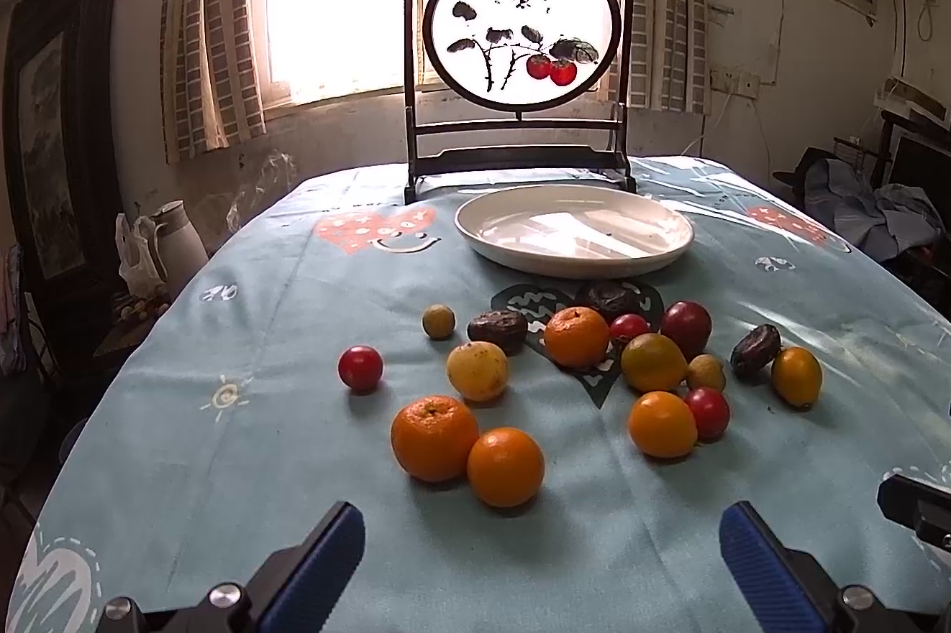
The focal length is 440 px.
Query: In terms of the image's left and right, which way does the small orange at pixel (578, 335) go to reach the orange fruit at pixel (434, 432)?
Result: left
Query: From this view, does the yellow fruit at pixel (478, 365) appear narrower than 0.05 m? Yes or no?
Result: yes
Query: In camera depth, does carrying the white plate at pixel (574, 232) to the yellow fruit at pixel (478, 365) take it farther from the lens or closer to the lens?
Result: closer
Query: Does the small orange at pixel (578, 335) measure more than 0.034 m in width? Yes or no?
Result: yes
